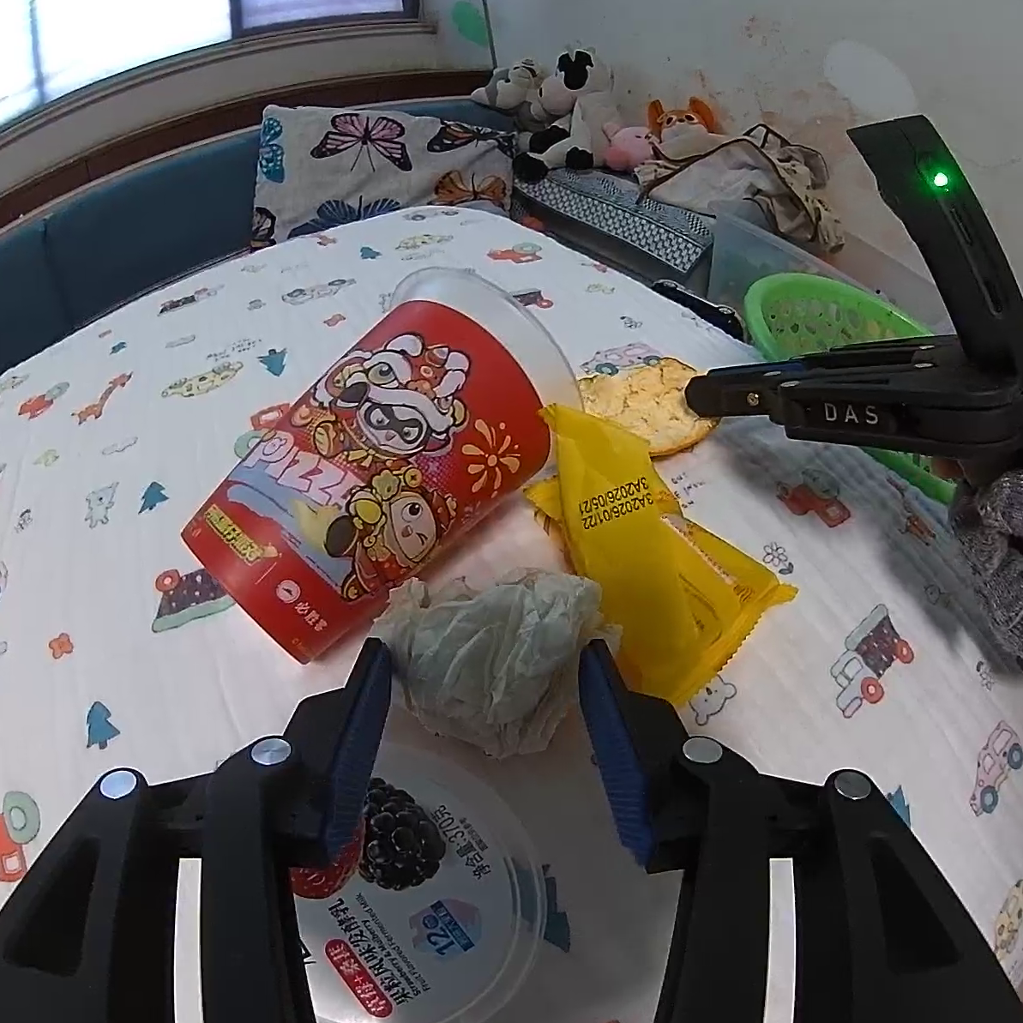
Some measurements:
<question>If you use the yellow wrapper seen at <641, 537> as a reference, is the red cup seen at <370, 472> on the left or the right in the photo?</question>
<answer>left</answer>
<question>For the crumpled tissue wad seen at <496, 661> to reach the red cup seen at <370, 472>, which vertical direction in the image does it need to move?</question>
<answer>up</answer>
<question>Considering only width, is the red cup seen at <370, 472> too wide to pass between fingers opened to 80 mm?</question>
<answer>no</answer>
